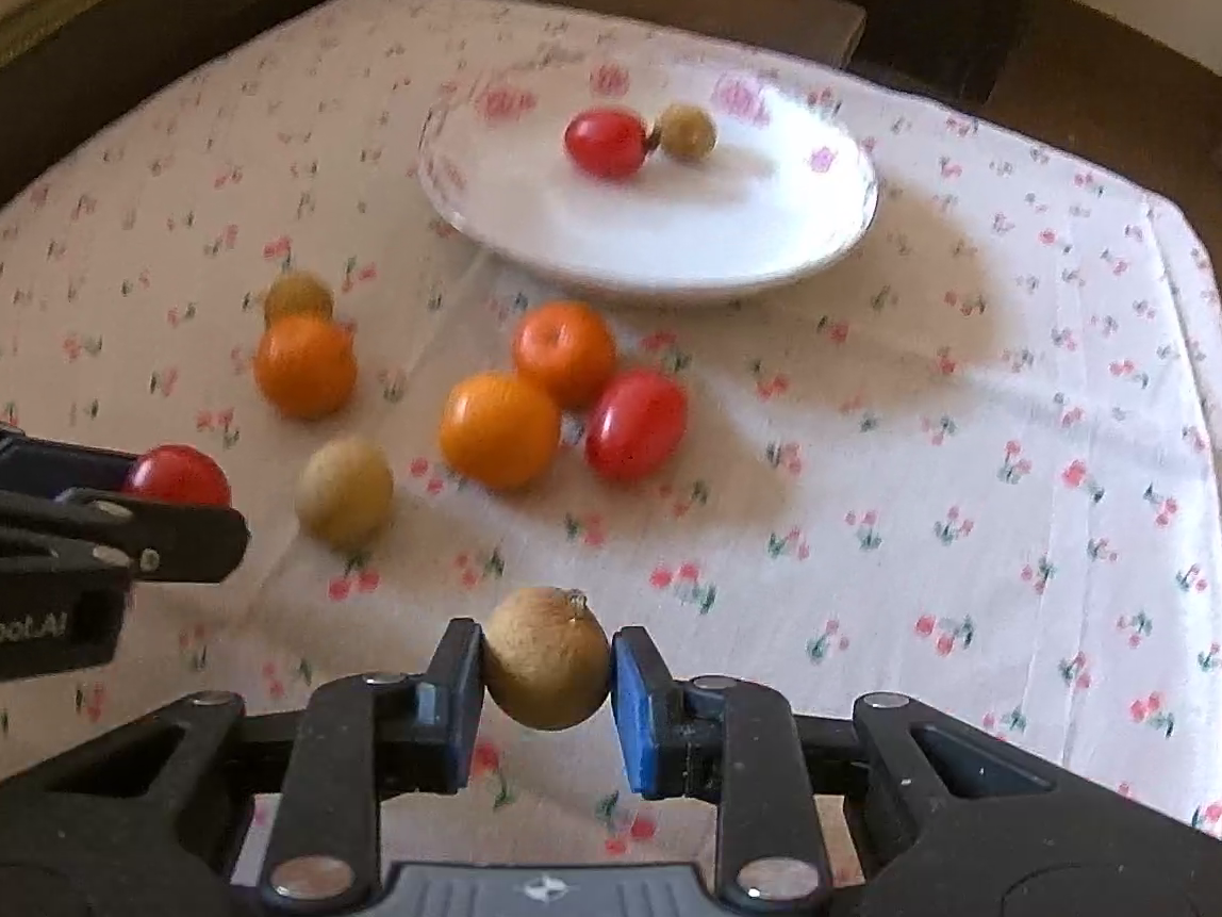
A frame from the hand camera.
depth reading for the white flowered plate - 31.9 cm
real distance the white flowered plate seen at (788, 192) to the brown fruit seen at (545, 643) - 25.9 cm
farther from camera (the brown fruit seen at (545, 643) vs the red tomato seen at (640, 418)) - The red tomato
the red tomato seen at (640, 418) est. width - 2.6 cm
